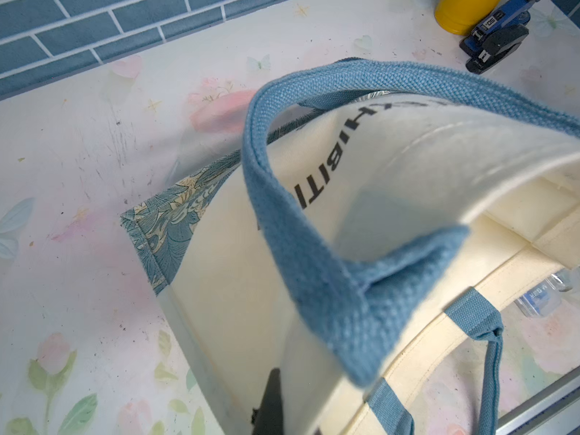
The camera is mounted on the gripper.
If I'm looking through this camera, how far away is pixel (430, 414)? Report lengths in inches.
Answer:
11.3
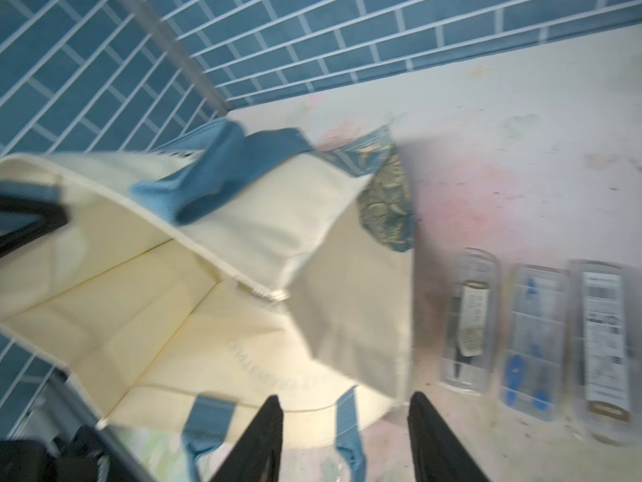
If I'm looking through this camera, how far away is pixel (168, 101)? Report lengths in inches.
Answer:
28.4
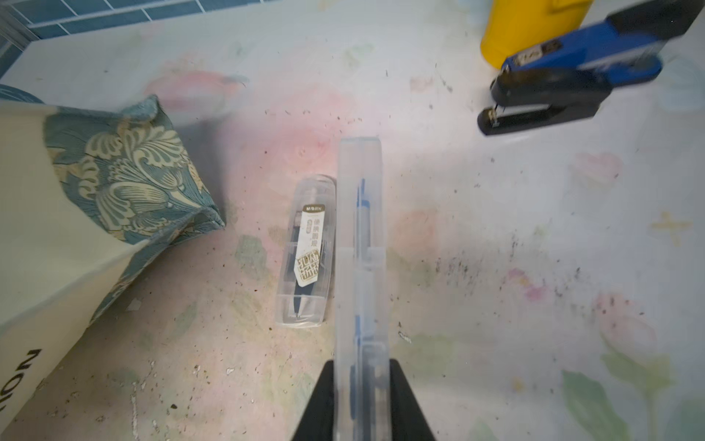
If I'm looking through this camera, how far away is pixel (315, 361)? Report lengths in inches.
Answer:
7.9
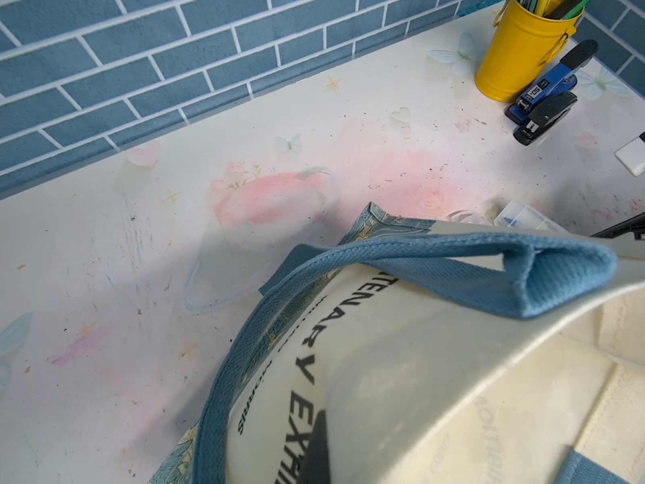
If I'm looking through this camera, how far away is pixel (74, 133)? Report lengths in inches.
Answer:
17.4
